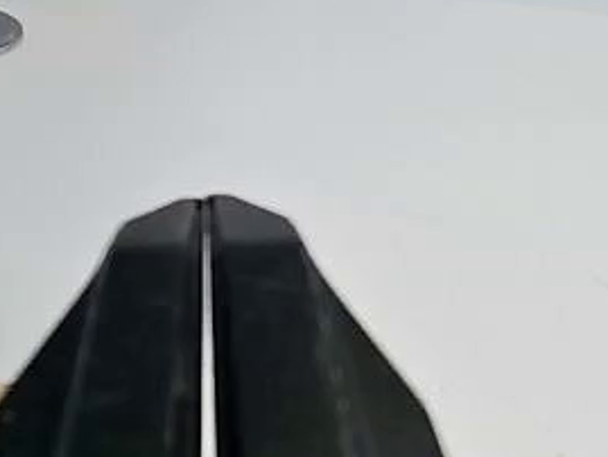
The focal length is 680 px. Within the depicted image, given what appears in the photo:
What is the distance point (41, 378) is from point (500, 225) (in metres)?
0.18

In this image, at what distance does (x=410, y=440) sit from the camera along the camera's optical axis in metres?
0.06

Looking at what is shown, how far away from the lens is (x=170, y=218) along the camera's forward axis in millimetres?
88

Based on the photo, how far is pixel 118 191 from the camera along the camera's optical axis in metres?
0.20

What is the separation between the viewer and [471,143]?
0.864 ft

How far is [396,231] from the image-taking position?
0.683 feet

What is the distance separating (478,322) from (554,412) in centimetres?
2.8

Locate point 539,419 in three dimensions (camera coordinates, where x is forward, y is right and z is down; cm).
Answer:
(16.1, 4.9, 4.1)

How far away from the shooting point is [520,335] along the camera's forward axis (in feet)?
0.60

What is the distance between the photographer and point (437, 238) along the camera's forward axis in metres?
0.21

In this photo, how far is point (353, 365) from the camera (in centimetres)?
6.8

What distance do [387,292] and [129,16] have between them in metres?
0.20

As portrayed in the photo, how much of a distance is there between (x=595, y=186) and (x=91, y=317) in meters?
0.22

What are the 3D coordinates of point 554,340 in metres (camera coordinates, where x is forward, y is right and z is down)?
(0.184, 0.060, 0.027)

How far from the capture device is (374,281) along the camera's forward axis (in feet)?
0.61

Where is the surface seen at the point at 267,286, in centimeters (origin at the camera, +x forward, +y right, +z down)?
(7.4, -0.4, 0.6)
